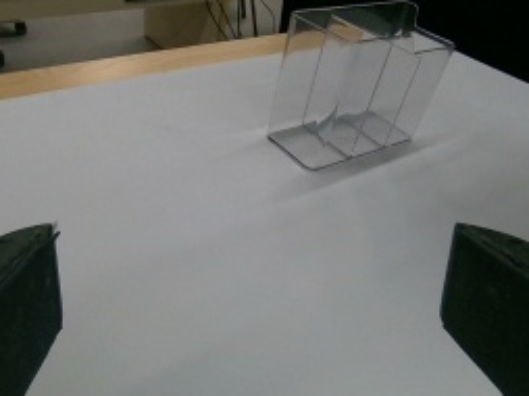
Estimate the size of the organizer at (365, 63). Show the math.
Actual span ~ 13.0 cm
Edge pixels: (345, 158), (378, 3)
Apparent span = sqrt((378 - 345)**2 + (158 - 3)**2) = 158 px
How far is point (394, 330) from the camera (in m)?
0.242
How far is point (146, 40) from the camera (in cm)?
201.1
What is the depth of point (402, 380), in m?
0.219
